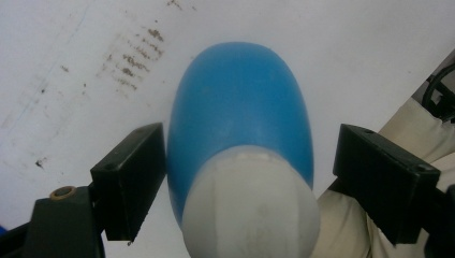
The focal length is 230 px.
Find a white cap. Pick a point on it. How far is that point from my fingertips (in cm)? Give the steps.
Where the fingertips would meet: pixel (247, 144), depth: about 11.4 cm
White cap: pixel (250, 218), depth: about 4.6 cm
Ahead = object depth - fingertip depth = 4.6 - 11.4 = -6.8 cm
Right of the fingertips: about -0.5 cm
Down from the fingertips: about 1.0 cm
Straight-line distance = sqrt(ahead^2 + right^2 + down^2) = sqrt((-6.8)^2 + (-0.5)^2 + 1.0^2) = 6.9 cm
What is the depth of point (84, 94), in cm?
22.9
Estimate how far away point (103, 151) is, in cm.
24.0
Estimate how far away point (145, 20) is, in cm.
21.9
